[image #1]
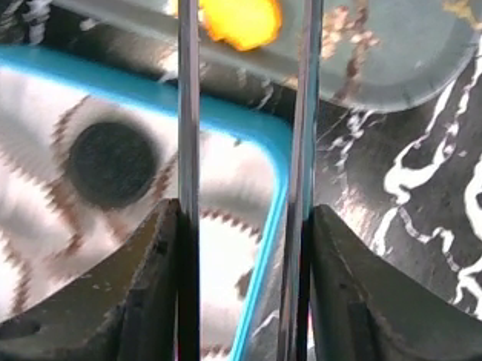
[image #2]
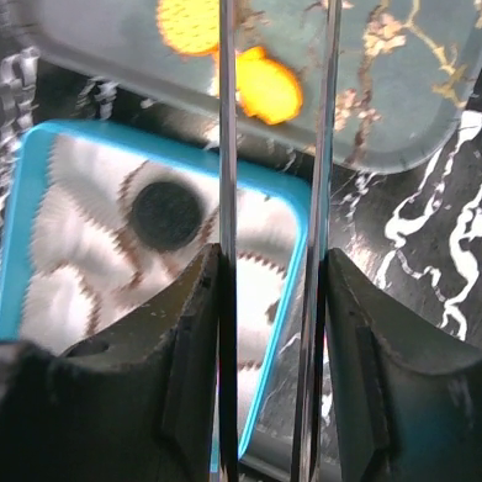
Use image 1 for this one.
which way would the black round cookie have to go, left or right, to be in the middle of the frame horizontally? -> Right.
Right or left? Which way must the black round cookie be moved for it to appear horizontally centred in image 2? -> Right.
